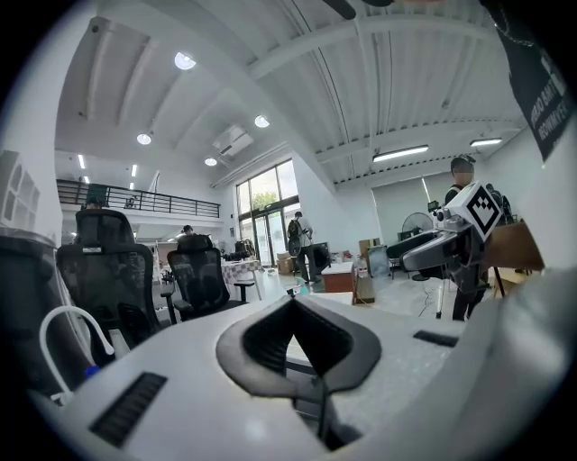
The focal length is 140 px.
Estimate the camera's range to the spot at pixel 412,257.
15.2 centimetres
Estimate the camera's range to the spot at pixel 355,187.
403.8 centimetres
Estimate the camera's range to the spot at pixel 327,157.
243.4 centimetres
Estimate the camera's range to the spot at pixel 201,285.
108.3 centimetres
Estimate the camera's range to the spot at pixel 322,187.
451.1 centimetres
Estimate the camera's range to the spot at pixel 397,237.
350.7 centimetres
